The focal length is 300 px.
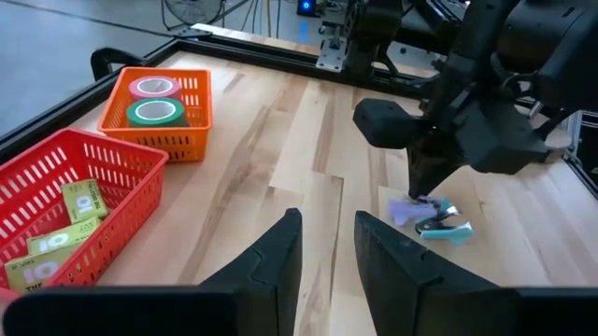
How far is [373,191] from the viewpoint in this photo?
1.358 ft

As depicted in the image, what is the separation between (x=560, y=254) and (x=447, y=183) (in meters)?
0.165

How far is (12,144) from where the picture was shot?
0.357 meters

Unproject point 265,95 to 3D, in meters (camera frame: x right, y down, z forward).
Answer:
(-0.068, -0.144, 0.576)

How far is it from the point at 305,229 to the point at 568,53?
26.6 cm

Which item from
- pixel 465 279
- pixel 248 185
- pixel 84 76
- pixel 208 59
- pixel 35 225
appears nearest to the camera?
pixel 465 279

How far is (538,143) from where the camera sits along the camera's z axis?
204 millimetres

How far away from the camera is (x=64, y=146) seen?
0.313 m

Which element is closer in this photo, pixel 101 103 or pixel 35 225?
pixel 35 225

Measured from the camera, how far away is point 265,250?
0.243ft

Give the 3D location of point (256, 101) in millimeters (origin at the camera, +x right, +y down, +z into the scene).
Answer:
(-83, -129, 556)

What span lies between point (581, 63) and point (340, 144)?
0.336 metres

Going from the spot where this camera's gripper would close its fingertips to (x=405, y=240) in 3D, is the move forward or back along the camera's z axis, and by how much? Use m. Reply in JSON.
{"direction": "back", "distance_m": 0.029}

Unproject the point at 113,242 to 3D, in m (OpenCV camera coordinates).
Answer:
(-0.171, 0.064, 0.272)

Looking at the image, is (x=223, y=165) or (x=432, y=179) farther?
(x=223, y=165)

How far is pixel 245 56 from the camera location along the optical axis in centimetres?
64.2

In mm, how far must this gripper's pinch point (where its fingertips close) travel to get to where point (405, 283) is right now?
46

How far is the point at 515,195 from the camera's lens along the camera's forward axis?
18.88 inches

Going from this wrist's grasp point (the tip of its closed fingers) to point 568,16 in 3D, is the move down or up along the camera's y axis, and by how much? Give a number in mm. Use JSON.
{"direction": "up", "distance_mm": 109}

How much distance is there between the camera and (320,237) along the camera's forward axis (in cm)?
34.1

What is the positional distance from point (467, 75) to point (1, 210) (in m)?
0.413

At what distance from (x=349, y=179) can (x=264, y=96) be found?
25.2 centimetres

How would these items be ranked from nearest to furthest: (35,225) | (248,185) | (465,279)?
(465,279)
(35,225)
(248,185)

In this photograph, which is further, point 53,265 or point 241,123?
point 241,123

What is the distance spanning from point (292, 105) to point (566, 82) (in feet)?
1.416

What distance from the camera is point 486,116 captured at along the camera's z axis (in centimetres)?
22.1

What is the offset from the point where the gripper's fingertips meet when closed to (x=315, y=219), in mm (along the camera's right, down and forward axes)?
(6, 39, 252)
